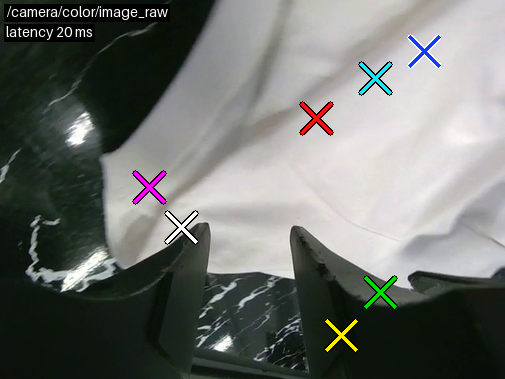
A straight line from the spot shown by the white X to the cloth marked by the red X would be 10.1 cm long.
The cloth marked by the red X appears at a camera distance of 17.0 cm.
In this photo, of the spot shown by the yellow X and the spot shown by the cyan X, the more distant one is the spot shown by the cyan X.
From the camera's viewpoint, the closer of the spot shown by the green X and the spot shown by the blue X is the spot shown by the green X.
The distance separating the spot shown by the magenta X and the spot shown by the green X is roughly 13.1 cm.
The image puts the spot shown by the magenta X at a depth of 16.7 cm.
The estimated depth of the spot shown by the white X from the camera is 18.8 cm.
